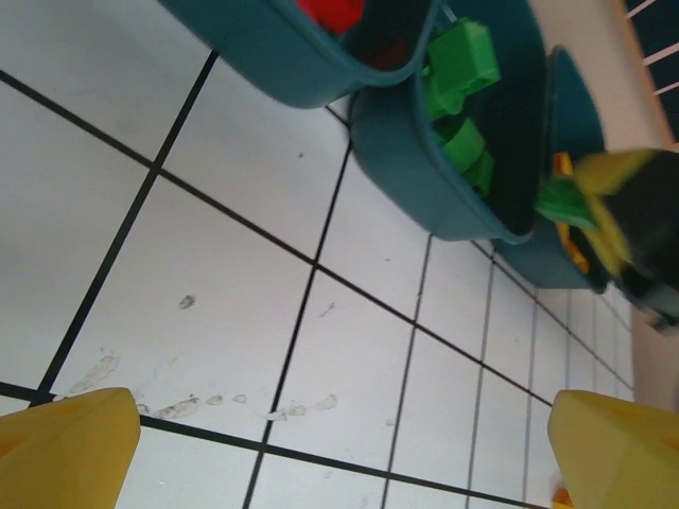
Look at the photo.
Query: Please tell me the depth of the red container @ (264, 53) as seen from the camera. Tell me briefly.
Result: Roughly 7.7 in.
Query: Where along the depth axis is the surface at (296, 280), counting from the camera? Tell me briefly.
Result: Looks like 9.1 in.
Query: From the camera, how far is the surface at (299, 411)? Answer in a sentence.
Result: The camera is 8.8 in from the surface at (299, 411).
Query: I want to know how far the surface at (258, 468) is from the camera. Answer in a sentence.
Result: I'd say 7.9 in.
Query: i need the depth for the surface at (484, 456)
Tell me briefly.
Result: Maybe 13.5 in.
Query: What distance separates the surface at (111, 82) from the camera? Answer in a sentence.
Result: The depth is 7.0 in.
